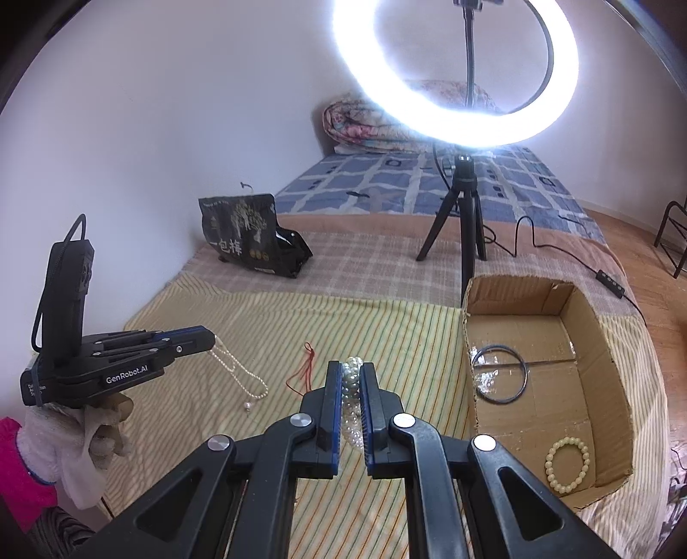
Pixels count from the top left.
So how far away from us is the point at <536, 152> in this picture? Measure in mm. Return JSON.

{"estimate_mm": 1058}

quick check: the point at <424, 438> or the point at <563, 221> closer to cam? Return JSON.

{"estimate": "point at <424, 438>"}

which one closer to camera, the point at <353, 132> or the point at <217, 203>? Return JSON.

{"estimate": "point at <217, 203>"}

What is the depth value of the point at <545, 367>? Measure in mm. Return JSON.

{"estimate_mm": 240}

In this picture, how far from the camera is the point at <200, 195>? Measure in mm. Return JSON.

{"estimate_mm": 559}

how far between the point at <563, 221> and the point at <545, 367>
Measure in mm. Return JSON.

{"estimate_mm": 478}

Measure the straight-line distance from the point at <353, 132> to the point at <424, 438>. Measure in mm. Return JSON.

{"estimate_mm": 1148}

